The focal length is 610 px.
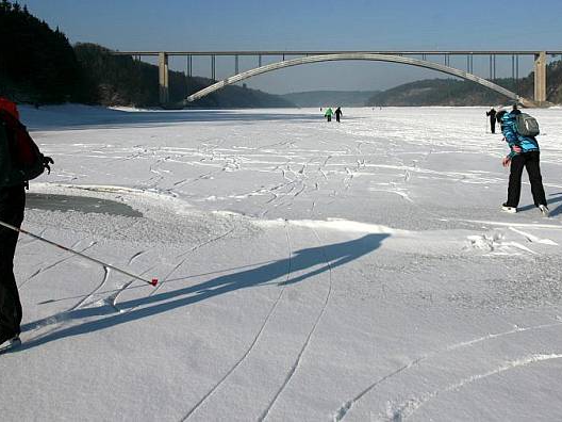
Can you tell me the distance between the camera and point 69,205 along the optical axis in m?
8.52

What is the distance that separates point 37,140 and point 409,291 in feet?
61.1

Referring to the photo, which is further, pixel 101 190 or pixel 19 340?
pixel 101 190

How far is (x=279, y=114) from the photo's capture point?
59010mm

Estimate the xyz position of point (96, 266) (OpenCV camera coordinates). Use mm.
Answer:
(-1634, 494, 5338)

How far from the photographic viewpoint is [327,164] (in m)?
14.0

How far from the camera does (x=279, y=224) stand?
290 inches

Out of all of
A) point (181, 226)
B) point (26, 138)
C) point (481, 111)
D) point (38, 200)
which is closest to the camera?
point (26, 138)

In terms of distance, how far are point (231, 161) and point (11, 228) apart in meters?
10.9

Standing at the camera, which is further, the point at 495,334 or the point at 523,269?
the point at 523,269

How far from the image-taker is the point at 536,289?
4.93 meters

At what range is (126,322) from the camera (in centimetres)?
406

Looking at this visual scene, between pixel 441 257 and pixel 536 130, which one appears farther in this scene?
pixel 536 130

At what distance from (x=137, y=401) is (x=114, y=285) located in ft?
6.55

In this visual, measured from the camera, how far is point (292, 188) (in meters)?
10.4

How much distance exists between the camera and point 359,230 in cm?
708

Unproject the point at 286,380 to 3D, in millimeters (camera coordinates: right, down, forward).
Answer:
(31, 907, 3244)

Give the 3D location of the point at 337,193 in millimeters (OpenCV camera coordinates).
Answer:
(917, -283, 9826)

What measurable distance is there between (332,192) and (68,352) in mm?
6810

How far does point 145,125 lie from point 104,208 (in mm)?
24856

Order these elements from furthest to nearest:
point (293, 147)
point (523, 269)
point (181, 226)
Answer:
point (293, 147) > point (181, 226) > point (523, 269)

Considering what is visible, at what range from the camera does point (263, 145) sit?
1896 centimetres

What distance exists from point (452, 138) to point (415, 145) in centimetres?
463
